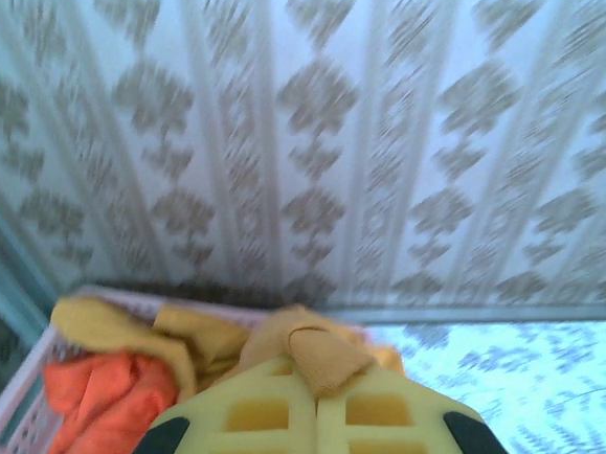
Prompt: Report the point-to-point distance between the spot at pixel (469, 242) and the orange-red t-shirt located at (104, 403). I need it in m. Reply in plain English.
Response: The segment joining the spot at pixel (469, 242) and the orange-red t-shirt located at (104, 403) has a length of 0.423 meters.

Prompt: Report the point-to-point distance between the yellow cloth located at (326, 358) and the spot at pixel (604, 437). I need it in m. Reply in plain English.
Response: The segment joining the yellow cloth located at (326, 358) and the spot at pixel (604, 437) has a length of 0.512 meters.

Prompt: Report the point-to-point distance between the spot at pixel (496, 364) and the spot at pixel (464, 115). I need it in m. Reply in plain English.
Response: The segment joining the spot at pixel (496, 364) and the spot at pixel (464, 115) has a length of 0.309 meters.

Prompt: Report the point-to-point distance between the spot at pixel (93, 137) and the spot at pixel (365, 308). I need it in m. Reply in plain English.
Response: The segment joining the spot at pixel (93, 137) and the spot at pixel (365, 308) has a length of 0.387 meters.

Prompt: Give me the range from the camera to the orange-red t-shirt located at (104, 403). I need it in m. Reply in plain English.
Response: The z-distance from the camera to the orange-red t-shirt located at (104, 403) is 0.387 meters.

